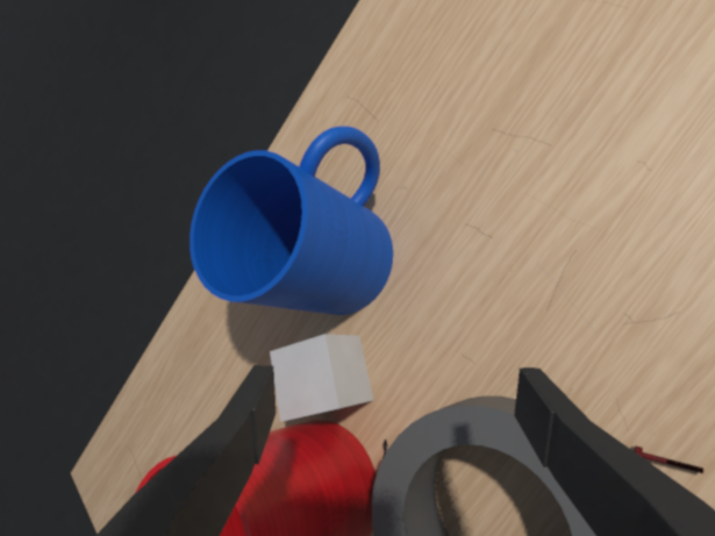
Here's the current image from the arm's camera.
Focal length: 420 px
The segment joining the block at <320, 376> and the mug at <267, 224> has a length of 10.8cm.
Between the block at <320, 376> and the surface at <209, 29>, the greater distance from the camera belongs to the surface at <209, 29>.
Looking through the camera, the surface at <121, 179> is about 184.9cm away.
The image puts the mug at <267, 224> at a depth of 28.8cm.
